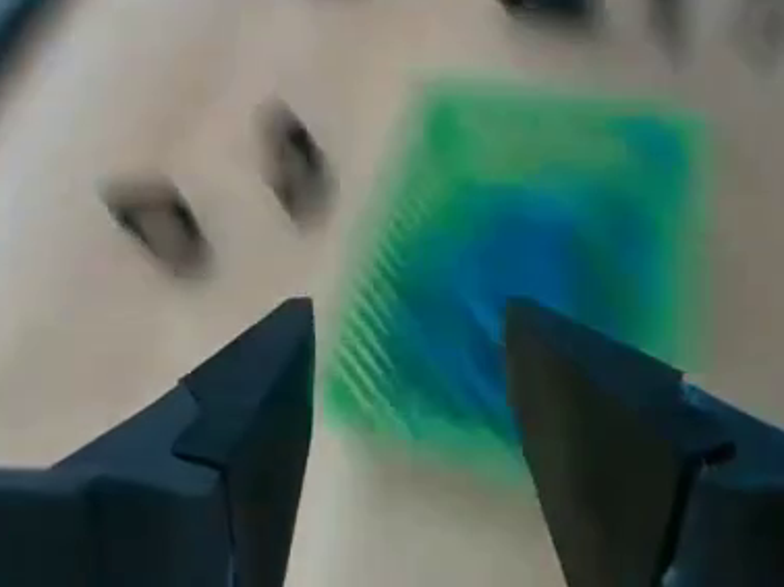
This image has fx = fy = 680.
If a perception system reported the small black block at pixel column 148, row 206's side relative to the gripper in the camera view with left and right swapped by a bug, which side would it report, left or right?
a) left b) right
b
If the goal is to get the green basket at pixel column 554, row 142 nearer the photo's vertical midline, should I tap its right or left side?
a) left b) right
b
